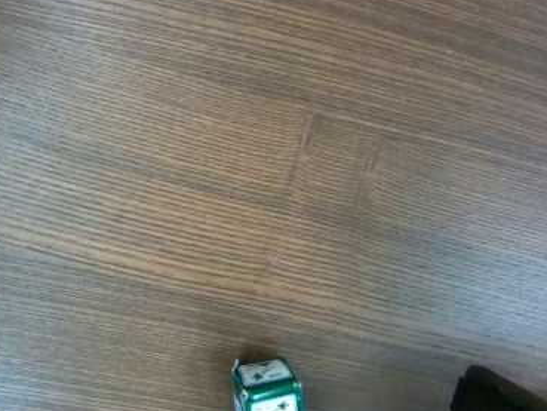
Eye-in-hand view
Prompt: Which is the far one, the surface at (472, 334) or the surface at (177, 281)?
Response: The surface at (472, 334)

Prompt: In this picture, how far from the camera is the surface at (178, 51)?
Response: ~22.7 cm

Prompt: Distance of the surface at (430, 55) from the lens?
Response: ~25.4 cm

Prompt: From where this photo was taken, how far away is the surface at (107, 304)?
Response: ~22.7 cm

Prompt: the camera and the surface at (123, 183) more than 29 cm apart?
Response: No

